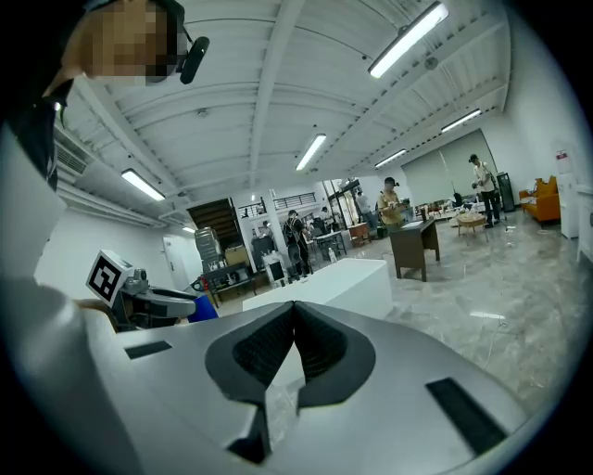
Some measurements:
Operator: Give me the range from the camera to the point at <235, 229>. (Unit: centimeters) Don't use digits.
Robot: four hundred seventy-two centimetres
Operator: Report the point-to-point distance between the point at <235, 229> and the point at <179, 221>. (Unit: centimeters) Don't use digits.
Robot: one hundred ninety-two centimetres
Operator: In this picture, how far from the camera is the point at <201, 128> in centimeters? Don't use digits.
Robot: one hundred forty-four centimetres
Operator: How far does the point at <393, 138> sit from the point at <269, 192> in centimeters? Don't use digits.
Robot: three hundred eighty-eight centimetres
